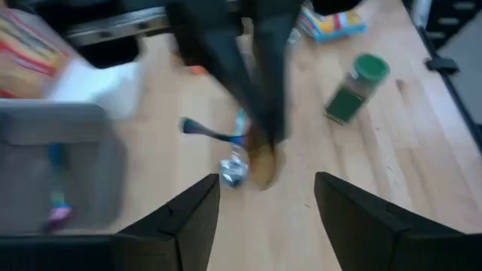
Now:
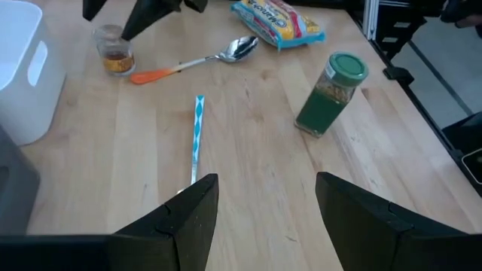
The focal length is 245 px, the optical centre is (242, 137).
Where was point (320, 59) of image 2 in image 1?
[359, 49]
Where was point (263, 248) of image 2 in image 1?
[284, 209]
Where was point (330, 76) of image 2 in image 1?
[353, 77]
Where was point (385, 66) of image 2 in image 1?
[428, 56]
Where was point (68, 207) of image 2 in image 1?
[150, 166]
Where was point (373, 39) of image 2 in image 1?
[423, 26]
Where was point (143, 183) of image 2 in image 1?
[199, 154]
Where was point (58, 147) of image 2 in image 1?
[141, 123]
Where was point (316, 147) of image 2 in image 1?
[341, 134]
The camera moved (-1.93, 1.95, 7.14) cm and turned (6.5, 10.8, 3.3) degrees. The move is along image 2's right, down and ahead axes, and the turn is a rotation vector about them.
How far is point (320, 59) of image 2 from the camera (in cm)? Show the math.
Same point in image 1: (359, 49)
Lens distortion: small
Corrected for the turn = (359, 49) rotated by (-6.5, -10.8, -3.3) degrees = (300, 79)
Shift in x = 300 - 320 = -20 px
Pixels from centre = 300 - 242 = 58 px
Depth = (focal length × move right - pixels from centre × move ahead) / shift = (245 × (-1.93) - 58 × 7.14) / (-20) = (-472.85 - 414.12) / (-20) = -886.97 / (-20) = 44.3 cm
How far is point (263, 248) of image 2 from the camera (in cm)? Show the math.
Same point in image 1: (284, 209)
Lens distortion: small
Corrected for the turn = (284, 209) rotated by (-6.5, -10.8, -3.3) degrees = (243, 238)
Shift in x = 243 - 263 = -20 px
Pixels from centre = 243 - 242 = 1 px
Depth = (focal length × move right - pixels from centre × move ahead) / shift = (245 × (-1.93) - 1 × 7.14) / (-20) = (-472.85 - 7.14) / (-20) = -479.99 / (-20) = 24.0 cm
